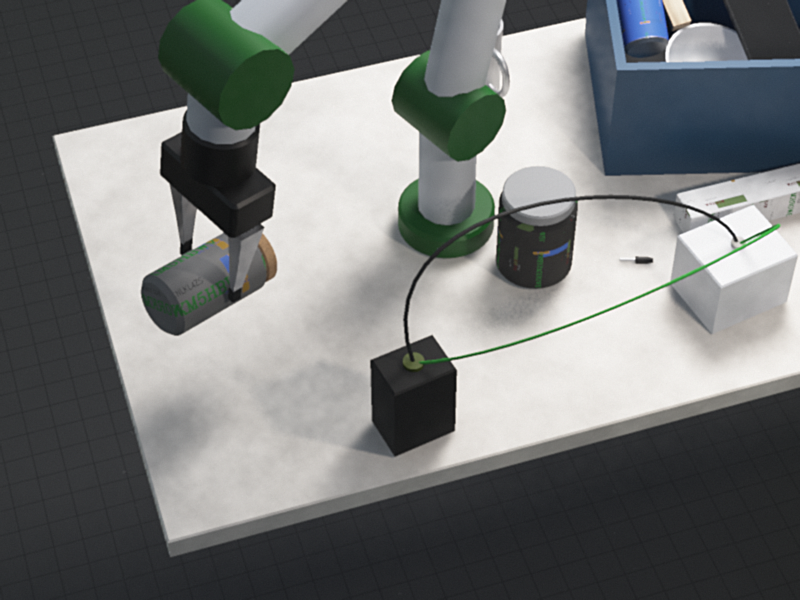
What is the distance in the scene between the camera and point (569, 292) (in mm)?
2060

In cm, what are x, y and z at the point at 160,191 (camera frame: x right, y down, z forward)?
(-28.5, -12.9, 216.6)

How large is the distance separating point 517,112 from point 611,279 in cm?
29.1

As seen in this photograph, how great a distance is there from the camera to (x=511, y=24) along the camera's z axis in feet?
11.43

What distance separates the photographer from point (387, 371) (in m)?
1.85

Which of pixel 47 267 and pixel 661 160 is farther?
pixel 47 267

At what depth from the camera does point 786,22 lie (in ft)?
7.19

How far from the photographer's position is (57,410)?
288.8cm

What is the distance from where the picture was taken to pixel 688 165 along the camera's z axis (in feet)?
7.12

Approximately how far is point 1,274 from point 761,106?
1474 millimetres

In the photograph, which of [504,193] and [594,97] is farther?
[594,97]

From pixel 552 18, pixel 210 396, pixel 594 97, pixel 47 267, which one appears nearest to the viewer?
pixel 210 396

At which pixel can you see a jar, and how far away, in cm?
(537, 231), 198.5 cm

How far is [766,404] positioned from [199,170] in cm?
142.9

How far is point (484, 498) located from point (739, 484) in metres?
0.39

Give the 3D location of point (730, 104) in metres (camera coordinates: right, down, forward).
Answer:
(0.380, -0.225, 2.095)

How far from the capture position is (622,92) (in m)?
2.08

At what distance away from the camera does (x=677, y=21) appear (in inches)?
86.68
